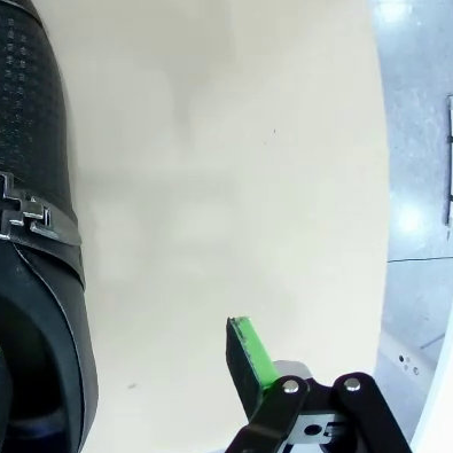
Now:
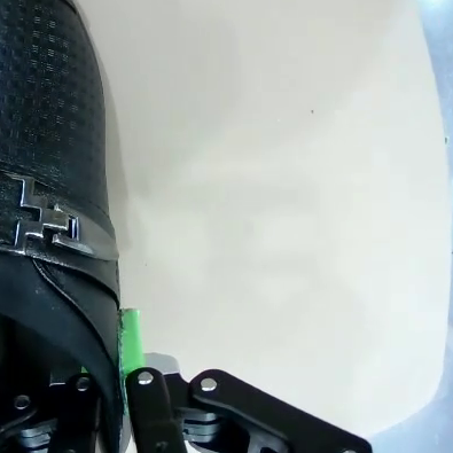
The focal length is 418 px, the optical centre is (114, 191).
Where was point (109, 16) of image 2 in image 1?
[107, 28]
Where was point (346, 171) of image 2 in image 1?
[301, 184]
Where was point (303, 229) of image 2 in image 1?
[259, 232]
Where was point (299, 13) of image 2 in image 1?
[275, 42]
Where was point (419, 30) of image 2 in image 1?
[378, 66]
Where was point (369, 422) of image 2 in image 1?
hidden
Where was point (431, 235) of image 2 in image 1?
[372, 244]
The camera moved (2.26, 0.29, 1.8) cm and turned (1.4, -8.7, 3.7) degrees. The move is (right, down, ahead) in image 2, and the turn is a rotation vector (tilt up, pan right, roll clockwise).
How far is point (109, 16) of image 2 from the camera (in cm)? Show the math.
Same point in image 1: (107, 28)
Lens distortion: too large to triangulate
Depth ≈ 17.3 cm
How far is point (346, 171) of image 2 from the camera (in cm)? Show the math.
Same point in image 1: (301, 184)
Lens distortion: too large to triangulate
Depth ≈ 17.8 cm
